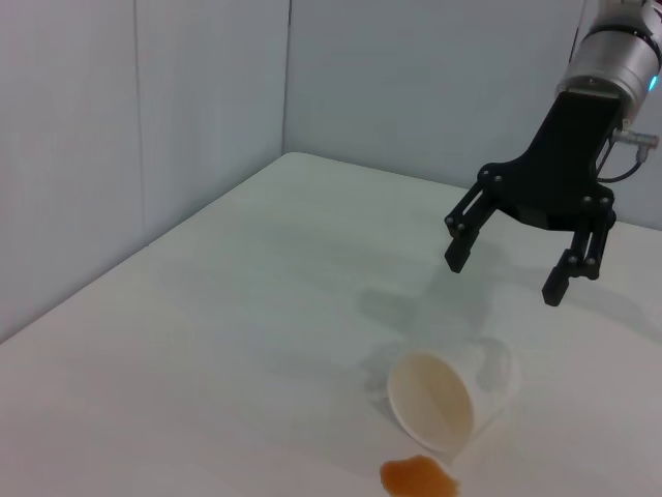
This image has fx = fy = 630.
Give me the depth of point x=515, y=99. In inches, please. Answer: 33.0 inches
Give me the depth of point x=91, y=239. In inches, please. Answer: 22.2 inches
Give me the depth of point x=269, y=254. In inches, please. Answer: 26.4 inches
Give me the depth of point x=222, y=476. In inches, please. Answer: 15.8 inches
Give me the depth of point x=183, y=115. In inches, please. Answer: 26.0 inches
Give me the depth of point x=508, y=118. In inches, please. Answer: 33.5 inches
